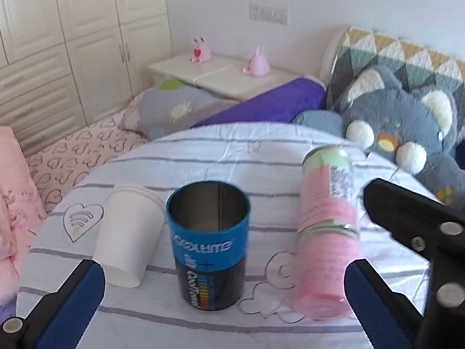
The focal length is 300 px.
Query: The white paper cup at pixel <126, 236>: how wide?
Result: Best guess: 6.0 centimeters.
